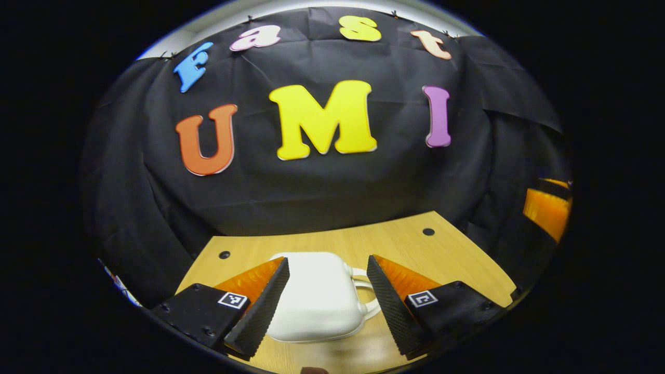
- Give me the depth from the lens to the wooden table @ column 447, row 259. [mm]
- 407 millimeters.
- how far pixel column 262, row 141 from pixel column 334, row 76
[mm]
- 357 millimeters.
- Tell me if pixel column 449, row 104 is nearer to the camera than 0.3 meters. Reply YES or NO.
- NO.
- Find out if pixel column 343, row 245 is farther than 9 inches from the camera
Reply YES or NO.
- YES.
